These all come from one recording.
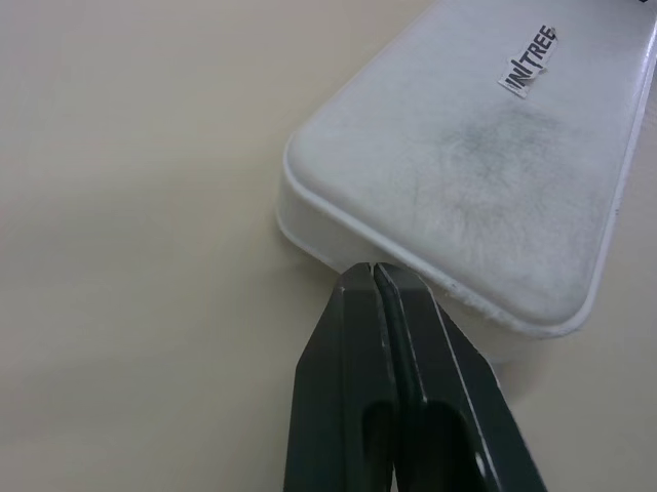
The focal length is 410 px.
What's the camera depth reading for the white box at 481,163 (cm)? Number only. 11.1
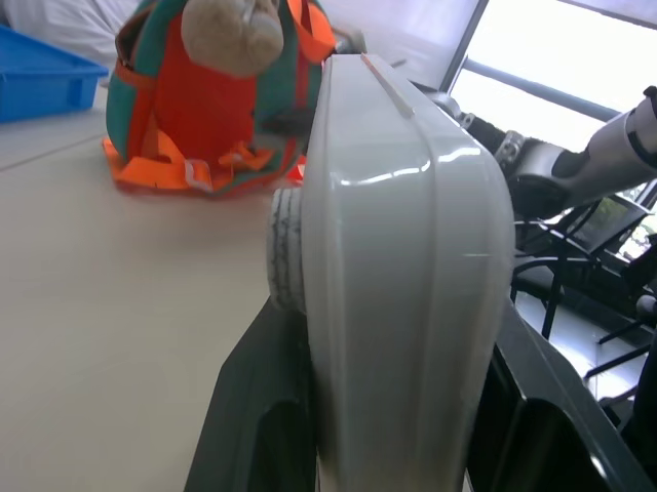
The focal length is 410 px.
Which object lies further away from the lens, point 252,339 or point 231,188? point 231,188
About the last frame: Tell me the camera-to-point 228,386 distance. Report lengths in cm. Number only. 6.0
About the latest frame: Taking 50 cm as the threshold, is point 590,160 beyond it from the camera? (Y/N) N
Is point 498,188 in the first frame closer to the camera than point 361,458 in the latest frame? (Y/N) N
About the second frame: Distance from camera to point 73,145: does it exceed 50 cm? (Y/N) N
